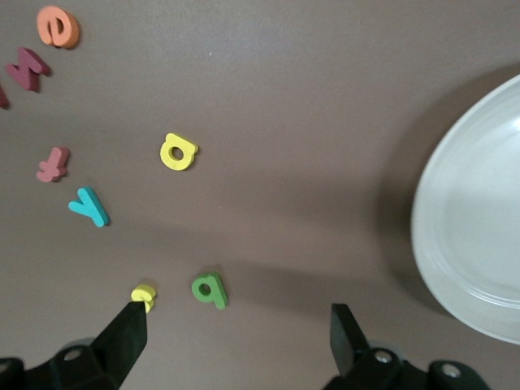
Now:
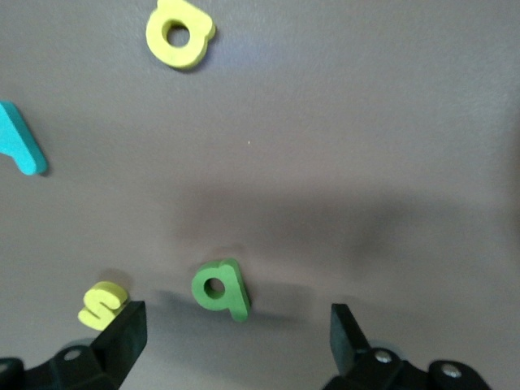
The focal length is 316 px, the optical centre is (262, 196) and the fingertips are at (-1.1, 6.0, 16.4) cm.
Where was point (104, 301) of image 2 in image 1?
[142, 296]
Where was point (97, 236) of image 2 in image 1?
[137, 258]
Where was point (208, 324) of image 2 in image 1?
[202, 310]
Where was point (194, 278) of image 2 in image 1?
[193, 283]
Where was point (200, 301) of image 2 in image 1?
[196, 297]
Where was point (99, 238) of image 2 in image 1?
[138, 260]
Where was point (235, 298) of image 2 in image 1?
[217, 295]
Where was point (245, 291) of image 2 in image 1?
[224, 291]
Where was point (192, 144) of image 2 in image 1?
[188, 208]
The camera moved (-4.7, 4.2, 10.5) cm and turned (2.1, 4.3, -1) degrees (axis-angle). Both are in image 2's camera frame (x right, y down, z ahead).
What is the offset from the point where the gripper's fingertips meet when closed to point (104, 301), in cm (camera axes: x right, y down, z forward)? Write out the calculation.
Match in image 1: (142, 296)
Lens distortion: small
With the camera's turn undone = (142, 296) rotated by (-2.1, -4.3, 1) degrees = (110, 310)
Shift in y = 310 − 301 = 9 px, too small to triangulate
Estimated depth ≈ 15.8 cm
Right of the camera = (x − centre x) × depth / focal length = (104 − 262) × 15.8 / 316 = -7.9 cm
Down from the camera = (y − centre y) × depth / focal length = (301 − 196) × 15.8 / 316 = 5.2 cm
From the fingertips = (right, down, depth) − fingertips = (-7.9, 5.2, 15.8) − (-1.1, 6.0, 16.4) = (-6.8, -0.8, -0.6) cm
Is that point where the fingertips would close? no
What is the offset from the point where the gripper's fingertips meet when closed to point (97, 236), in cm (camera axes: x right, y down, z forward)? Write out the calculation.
Match in image 1: (137, 258)
Lens distortion: small
With the camera's turn undone = (137, 258) rotated by (-2.1, -4.3, 1) degrees = (106, 270)
Shift in y = 270 − 236 = 34 px
Pixels from centre = 270 − 196 = 74 px
Depth = (focal length × move down − pixels from centre × move ahead) / shift = (316 × 4.2 − 74 × 10.5) / 34 = (1327.2 − 777) / 34 = 550.2 / 34 = 16.2 cm
Right of the camera = (x − centre x) × depth / focal length = (97 − 262) × 16.2 / 316 = -8.5 cm
Down from the camera = (y − centre y) × depth / focal length = (236 − 196) × 16.2 / 316 = 2.1 cm
From the fingertips = (right, down, depth) − fingertips = (-8.5, 2.1, 16.2) − (-1.1, 6.0, 16.4) = (-7.4, -3.9, -0.2) cm
Is that point where the fingertips would close? no
